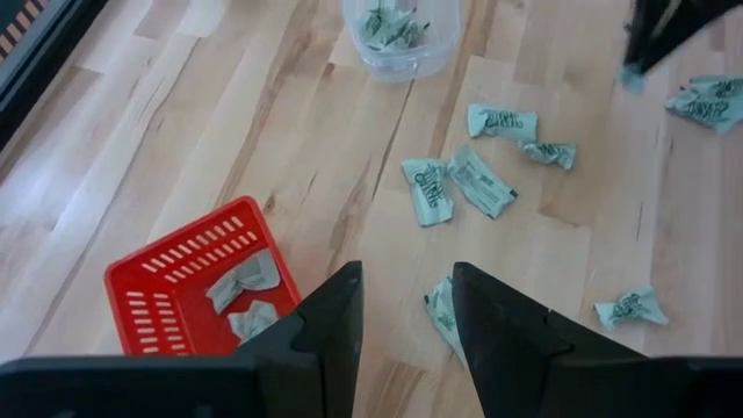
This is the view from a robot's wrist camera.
**Question:** how much sideways and how much vertical for the gripper to target the red basket at (151, 289)
**Answer:** left by 17.8 centimeters and down by 9.4 centimeters

**Question:** Looking down the gripper's axis, how far ahead of the tips is the red basket at (151, 289)?
**Answer:** 14.6 centimeters

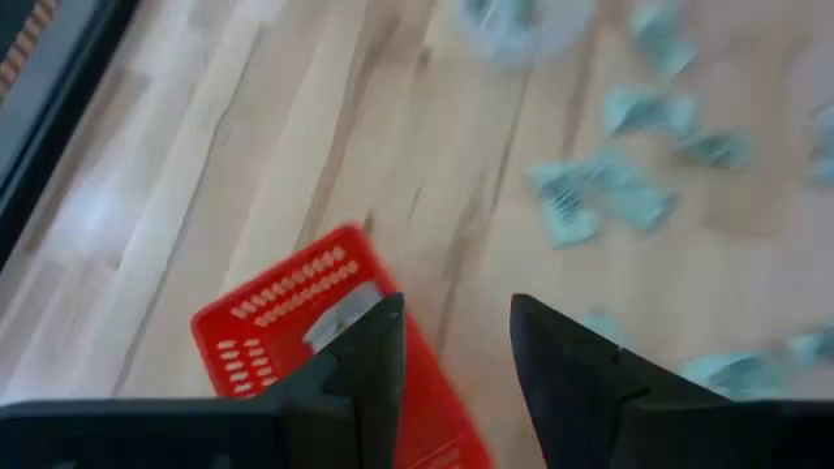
**Question:** how much sideways and how much vertical for the gripper to target the basket at (313, 313)
**Answer:** left by 8.3 centimeters and down by 9.0 centimeters

**Question:** Looking down the gripper's axis, how far ahead of the tips is the basket at (313, 313)?
**Answer:** 15.6 centimeters

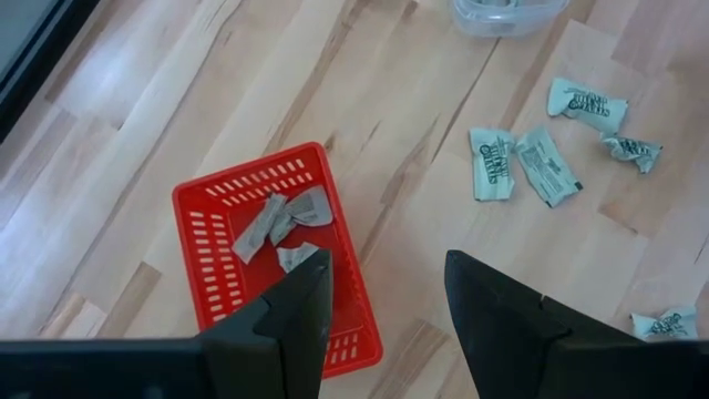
**Question:** Looking down the gripper's axis, how far ahead of the tips is the red basket at (222, 239)?
**Answer:** 16.3 centimeters

